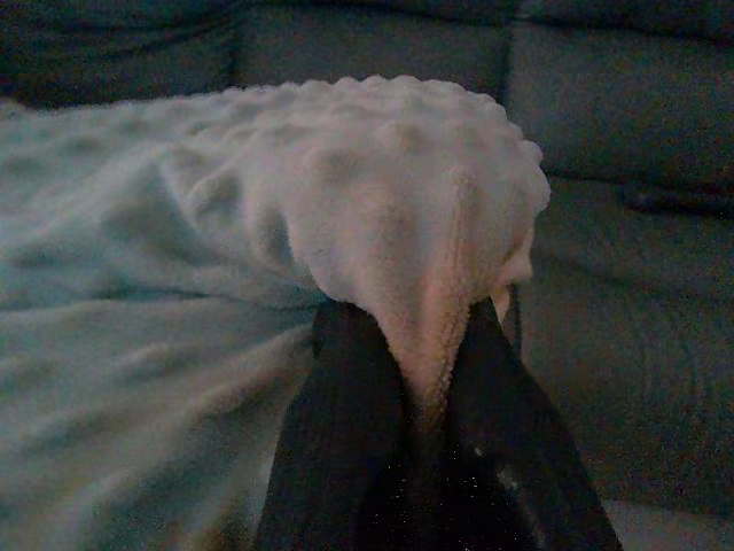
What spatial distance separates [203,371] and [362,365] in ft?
0.147

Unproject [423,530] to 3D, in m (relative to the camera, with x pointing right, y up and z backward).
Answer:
(0.008, -0.037, -0.066)

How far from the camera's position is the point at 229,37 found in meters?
0.867

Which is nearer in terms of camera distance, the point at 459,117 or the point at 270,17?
the point at 459,117

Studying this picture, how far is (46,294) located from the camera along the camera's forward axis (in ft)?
0.347

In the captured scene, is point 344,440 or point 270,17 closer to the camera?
point 344,440

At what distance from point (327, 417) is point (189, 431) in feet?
0.113

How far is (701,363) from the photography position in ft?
1.604

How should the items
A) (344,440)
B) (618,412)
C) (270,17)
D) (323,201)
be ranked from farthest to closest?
(270,17) > (618,412) > (323,201) > (344,440)

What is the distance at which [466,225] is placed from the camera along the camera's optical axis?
7.6 centimetres

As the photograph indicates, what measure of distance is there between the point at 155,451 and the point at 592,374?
19.41 inches

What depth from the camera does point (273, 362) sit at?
0.095m

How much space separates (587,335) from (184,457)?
0.511 metres

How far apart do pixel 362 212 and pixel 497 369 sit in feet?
0.108

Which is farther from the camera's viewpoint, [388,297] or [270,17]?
[270,17]

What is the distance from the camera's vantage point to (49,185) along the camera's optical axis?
133 mm

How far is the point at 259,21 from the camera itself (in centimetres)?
85.6

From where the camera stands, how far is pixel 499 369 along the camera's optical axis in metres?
0.064

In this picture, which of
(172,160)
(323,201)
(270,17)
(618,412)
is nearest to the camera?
(323,201)

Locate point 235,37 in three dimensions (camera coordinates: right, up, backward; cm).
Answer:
(-24.8, 43.9, -86.8)

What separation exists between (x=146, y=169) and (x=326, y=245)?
0.186ft

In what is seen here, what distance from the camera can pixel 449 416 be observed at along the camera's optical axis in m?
0.063

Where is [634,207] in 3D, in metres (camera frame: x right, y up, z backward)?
(0.419, 0.100, -0.725)
